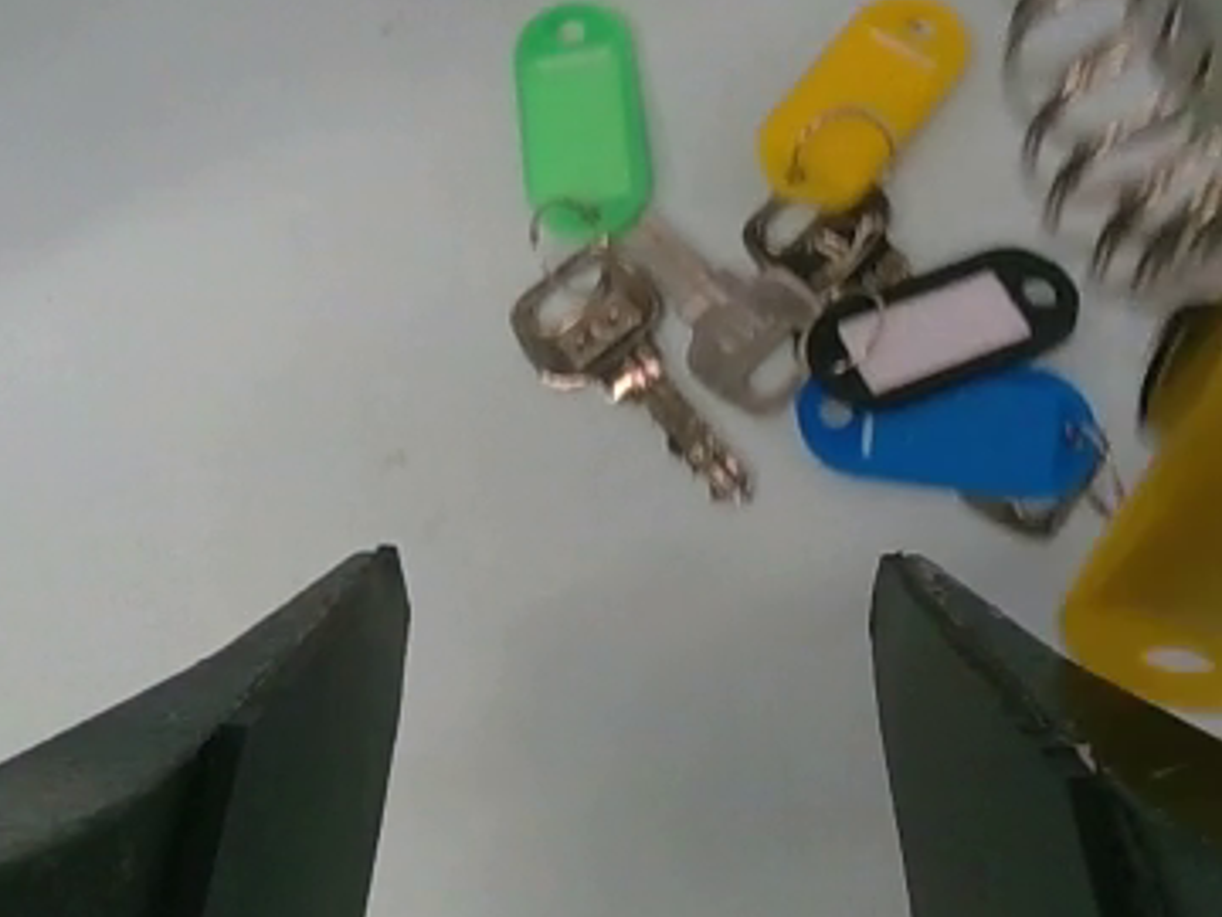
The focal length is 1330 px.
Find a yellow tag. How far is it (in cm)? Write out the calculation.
Position in the image: (897, 56)
Edges: (817, 64), (905, 138)
Size in the image = √((905 − 817)² + (138 − 64)²) = 115 px
Physical size ≈ 2.1 cm
Distance from the camera = focal length × physical size / size in the image = 1330 × 2.1 / 115 = 24.3 cm
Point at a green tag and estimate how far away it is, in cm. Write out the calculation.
Position in the image: (575, 62)
Edges: (519, 128), (644, 117)
Size in the image = √((644 − 519)² + (128 − 117)²) = 125 px
Physical size ≈ 2.3 cm
Distance from the camera = focal length × physical size / size in the image = 1330 × 2.3 / 125 = 24.5 cm
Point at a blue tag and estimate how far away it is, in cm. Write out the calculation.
Position in the image: (1013, 436)
Edges: (802, 436), (1101, 436)
Size in the image = 1101 − 802 = 299 px
Physical size ≈ 4.9 cm
Distance from the camera = focal length × physical size / size in the image = 1330 × 4.9 / 299 = 21.8 cm
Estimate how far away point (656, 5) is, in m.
0.251
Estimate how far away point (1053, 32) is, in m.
0.243
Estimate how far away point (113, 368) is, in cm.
24.0
